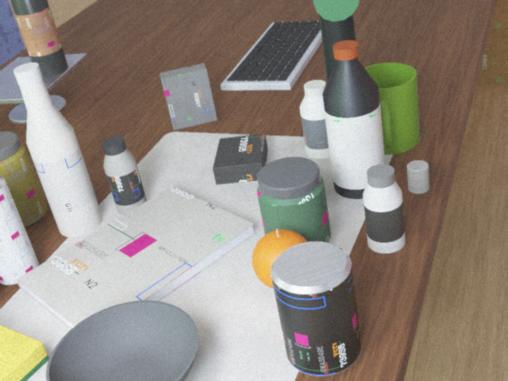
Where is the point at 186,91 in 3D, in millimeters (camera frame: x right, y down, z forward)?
(-108, -158, 1164)

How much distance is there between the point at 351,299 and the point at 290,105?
59.2cm

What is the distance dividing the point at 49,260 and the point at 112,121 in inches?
16.35

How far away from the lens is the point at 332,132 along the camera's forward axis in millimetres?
899

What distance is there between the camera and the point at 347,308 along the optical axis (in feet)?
2.149

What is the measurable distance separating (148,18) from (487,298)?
1016 millimetres

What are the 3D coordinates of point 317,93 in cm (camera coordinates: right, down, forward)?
(8.6, -13.3, 99.2)

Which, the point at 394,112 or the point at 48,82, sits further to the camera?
the point at 48,82

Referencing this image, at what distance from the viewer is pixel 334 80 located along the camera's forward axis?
0.869m

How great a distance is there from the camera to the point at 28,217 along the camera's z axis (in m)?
0.997

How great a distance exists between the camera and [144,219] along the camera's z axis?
3.111 ft

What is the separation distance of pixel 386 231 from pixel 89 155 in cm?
55.4

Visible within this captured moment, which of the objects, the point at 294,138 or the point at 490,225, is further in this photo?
the point at 490,225

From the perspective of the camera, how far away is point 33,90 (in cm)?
87.4

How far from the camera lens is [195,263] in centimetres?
84.9

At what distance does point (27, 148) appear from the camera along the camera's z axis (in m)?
1.227

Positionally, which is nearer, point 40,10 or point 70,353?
point 70,353
